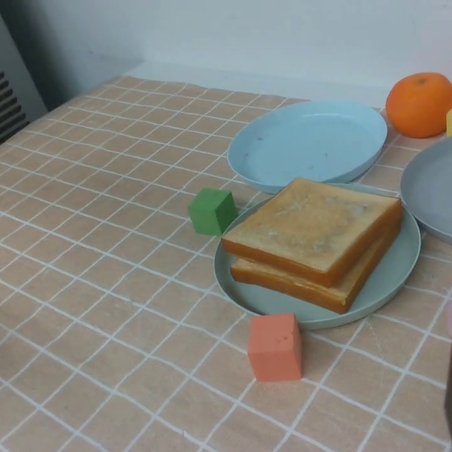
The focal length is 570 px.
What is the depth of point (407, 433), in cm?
37.5
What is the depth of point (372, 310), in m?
0.451
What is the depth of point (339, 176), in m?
0.588
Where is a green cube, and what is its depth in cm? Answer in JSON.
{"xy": [213, 209], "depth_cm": 56.5}
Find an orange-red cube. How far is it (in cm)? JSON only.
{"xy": [274, 338], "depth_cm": 41.8}
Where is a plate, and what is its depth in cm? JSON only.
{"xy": [447, 208], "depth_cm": 53.9}
